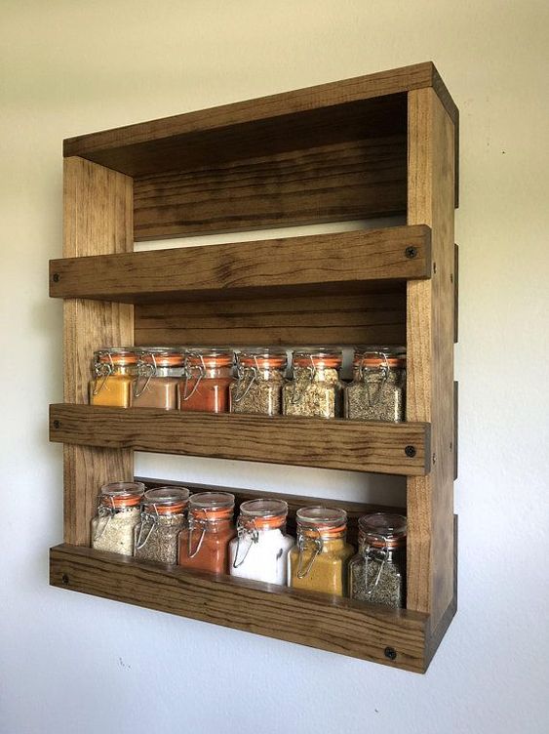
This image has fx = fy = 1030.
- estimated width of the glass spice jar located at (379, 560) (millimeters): 44
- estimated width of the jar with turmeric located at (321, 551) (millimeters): 53
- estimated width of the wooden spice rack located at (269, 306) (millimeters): 341
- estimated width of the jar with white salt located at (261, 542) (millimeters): 53
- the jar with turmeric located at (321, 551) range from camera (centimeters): 87
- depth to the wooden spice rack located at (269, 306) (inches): 38
